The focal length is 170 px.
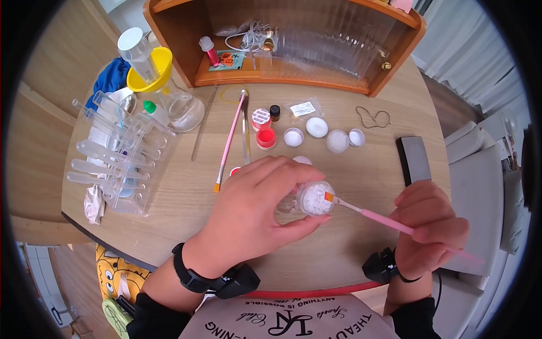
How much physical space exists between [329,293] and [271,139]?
0.258 meters

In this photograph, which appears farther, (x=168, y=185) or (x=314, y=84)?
(x=314, y=84)

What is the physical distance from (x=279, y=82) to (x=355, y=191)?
0.734ft

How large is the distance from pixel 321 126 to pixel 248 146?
11.7 cm

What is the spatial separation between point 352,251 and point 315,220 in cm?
14.0

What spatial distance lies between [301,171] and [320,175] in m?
0.024

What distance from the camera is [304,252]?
0.749ft

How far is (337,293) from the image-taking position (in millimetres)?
208

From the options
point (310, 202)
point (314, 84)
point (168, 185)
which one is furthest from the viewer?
point (314, 84)

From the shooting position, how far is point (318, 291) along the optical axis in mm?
213

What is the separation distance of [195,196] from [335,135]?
9.19 inches

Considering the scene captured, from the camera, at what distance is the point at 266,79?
0.905 ft

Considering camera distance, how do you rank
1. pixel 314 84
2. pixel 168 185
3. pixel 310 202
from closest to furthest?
pixel 310 202 → pixel 168 185 → pixel 314 84

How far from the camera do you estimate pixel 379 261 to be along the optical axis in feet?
0.570

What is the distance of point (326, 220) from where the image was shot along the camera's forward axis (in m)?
0.150

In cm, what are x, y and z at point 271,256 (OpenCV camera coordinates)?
(0.1, 12.8, 22.9)

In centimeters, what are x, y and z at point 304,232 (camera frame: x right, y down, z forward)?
(3.1, 5.7, 14.5)

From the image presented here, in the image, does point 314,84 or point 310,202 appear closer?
point 310,202

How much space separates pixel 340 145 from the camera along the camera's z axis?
0.245 metres

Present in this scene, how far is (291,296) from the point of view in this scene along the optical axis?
8.39 inches

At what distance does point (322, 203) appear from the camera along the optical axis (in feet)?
0.499

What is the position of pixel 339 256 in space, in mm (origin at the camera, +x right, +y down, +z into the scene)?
(104, 133, 223)
